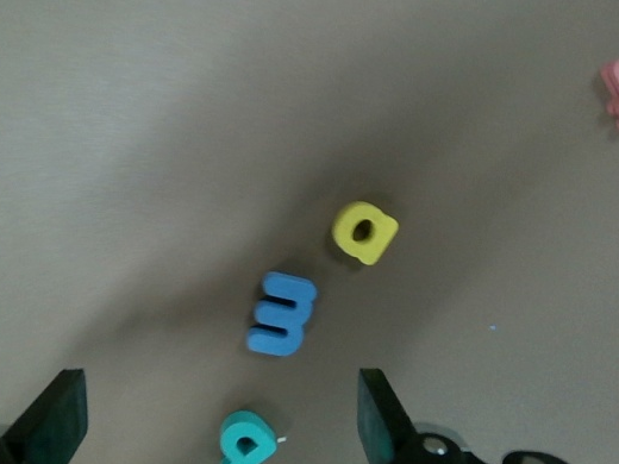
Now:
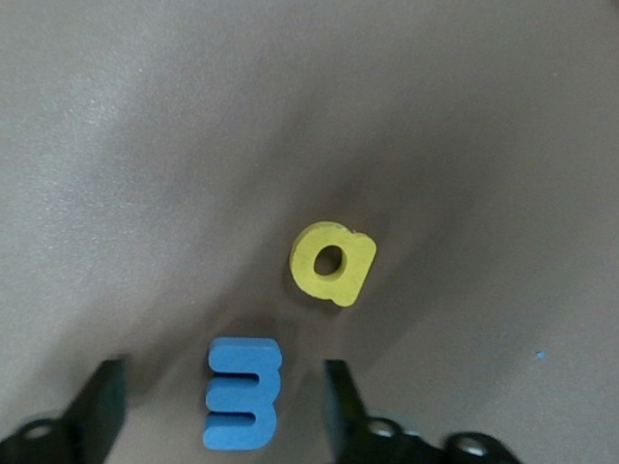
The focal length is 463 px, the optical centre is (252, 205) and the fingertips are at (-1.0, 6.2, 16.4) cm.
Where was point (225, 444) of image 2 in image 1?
[263, 348]
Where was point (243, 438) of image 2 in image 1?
[276, 346]
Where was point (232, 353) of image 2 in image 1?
[280, 284]
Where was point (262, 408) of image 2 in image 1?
[294, 327]
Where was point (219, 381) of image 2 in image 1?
[266, 303]
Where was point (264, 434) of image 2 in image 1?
[293, 346]
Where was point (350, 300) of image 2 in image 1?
[372, 261]
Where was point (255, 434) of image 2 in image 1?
[286, 345]
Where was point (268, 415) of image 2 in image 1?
[297, 333]
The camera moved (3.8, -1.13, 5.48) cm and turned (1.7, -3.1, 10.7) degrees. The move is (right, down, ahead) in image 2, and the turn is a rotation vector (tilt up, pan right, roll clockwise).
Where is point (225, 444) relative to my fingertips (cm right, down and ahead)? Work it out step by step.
In image 1: (263, 348)
Lens distortion: small
Without the rotation = (263, 348) rotated by (-1.7, 3.1, -10.7) degrees = (316, 357)
Parallax in x = 316 - 225 = 91 px
Pixels from centre = 316 - 252 = 64 px
Depth = (focal length * move right - pixels from centre * move ahead) / parallax = (463 * 3.8 - 64 * 5.48) / 91 = (1759.4 - 350.72) / 91 = 1408.68 / 91 = 15.5 cm
Right of the camera = (x - centre x) * depth / focal length = (225 - 252) * 15.5 / 463 = -0.9 cm
Down from the camera = (y - centre y) * depth / focal length = (444 - 205) * 15.5 / 463 = 8.0 cm
From the fingertips = (right, down, depth) - fingertips = (-0.9, 8.0, 15.5) - (-1.0, 6.2, 16.4) = (0.1, 1.8, -0.9) cm
Would the fingertips close on that exact spot? maybe
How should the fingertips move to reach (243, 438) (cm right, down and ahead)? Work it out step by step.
In image 1: (276, 346)
Lens distortion: small
Without the rotation = (276, 346) rotated by (-1.7, 3.1, -10.7) degrees = (329, 353)
Parallax in x = 329 - 243 = 86 px
Pixels from centre = 329 - 252 = 77 px
Depth = (focal length * move right - pixels from centre * move ahead) / parallax = (463 * 3.8 - 77 * 5.48) / 86 = (1759.4 - 421.96) / 86 = 1337.44 / 86 = 15.6 cm
Right of the camera = (x - centre x) * depth / focal length = (243 - 252) * 15.6 / 463 = -0.3 cm
Down from the camera = (y - centre y) * depth / focal length = (438 - 205) * 15.6 / 463 = 7.9 cm
From the fingertips = (right, down, depth) - fingertips = (-0.3, 7.9, 15.6) - (-1.0, 6.2, 16.4) = (0.7, 1.7, -0.8) cm
Would the fingertips close on that exact spot? maybe
